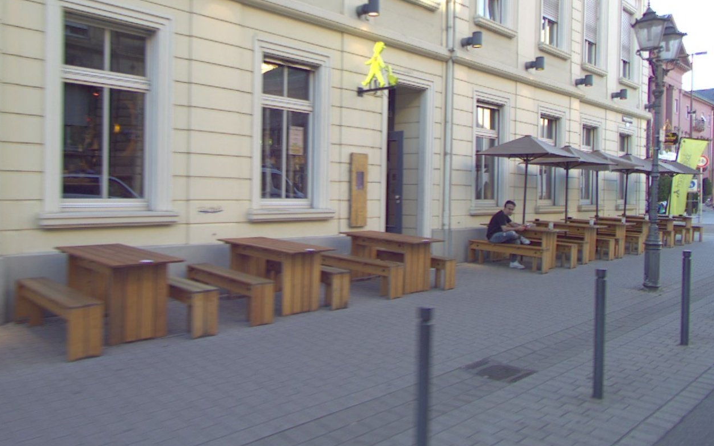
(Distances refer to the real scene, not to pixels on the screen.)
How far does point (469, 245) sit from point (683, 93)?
74.5 metres

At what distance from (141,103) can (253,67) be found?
1683 millimetres

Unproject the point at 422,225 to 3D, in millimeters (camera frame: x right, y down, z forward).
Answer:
(1260, 32, 11344)

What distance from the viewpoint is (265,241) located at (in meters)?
7.19

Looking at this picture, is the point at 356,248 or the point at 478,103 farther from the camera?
the point at 478,103

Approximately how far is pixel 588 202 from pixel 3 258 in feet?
50.1

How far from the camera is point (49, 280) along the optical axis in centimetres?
582

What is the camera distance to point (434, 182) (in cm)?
1136

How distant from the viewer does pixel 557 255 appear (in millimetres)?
13316

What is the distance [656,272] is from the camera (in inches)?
458

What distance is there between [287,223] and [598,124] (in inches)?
495

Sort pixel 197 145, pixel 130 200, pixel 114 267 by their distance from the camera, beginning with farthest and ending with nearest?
1. pixel 197 145
2. pixel 130 200
3. pixel 114 267

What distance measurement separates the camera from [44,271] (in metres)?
5.80

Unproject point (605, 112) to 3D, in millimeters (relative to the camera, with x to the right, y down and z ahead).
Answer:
(7326, -3197, 17818)

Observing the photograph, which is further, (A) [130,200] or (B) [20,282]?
(A) [130,200]

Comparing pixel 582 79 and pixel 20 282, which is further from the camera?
pixel 582 79

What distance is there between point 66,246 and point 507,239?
843 cm

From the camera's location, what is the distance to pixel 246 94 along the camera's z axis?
781 centimetres

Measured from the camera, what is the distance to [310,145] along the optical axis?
29.8 feet

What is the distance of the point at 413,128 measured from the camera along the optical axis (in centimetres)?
1138

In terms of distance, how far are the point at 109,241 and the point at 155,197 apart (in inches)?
32.8

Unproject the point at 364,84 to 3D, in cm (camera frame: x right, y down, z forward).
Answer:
(12, -228, 958)

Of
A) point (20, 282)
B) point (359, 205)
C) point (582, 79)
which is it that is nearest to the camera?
point (20, 282)
